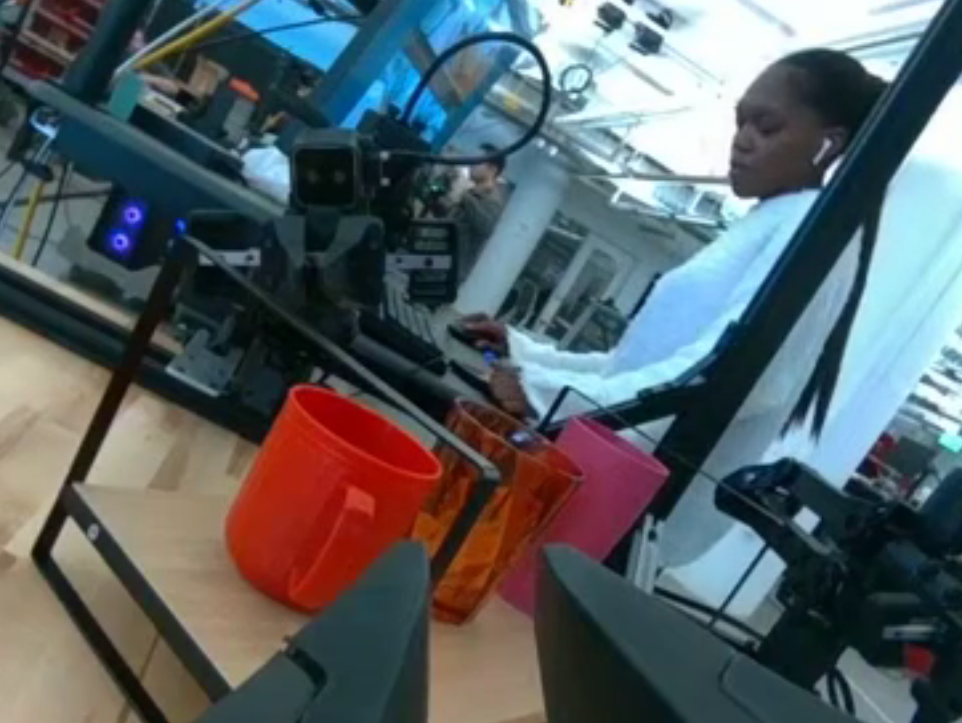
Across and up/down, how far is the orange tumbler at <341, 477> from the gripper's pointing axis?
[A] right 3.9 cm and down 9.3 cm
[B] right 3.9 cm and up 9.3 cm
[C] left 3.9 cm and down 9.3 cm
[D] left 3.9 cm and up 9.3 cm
[C] left 3.9 cm and down 9.3 cm

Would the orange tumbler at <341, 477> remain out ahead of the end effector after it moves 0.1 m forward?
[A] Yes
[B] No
[A] Yes

